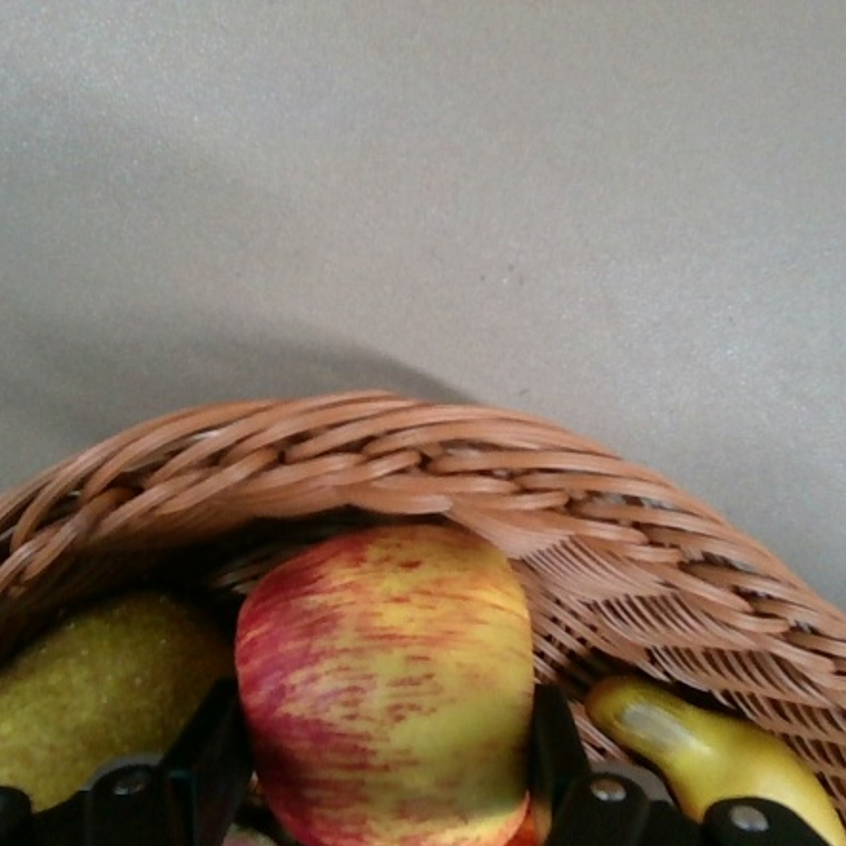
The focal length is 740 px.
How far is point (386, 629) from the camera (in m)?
0.125
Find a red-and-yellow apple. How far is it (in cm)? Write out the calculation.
Pixel: (386, 697)
Edge pixels: (243, 706), (533, 693)
Size in the image = sqrt((533 - 243)^2 + (706 - 693)^2) = 290 px
True size: about 5.2 cm
Depth = focal length * true size / size in the image = 740 * 5.2 / 290 = 13.3 cm
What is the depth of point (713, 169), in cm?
18.4
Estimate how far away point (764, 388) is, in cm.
19.8
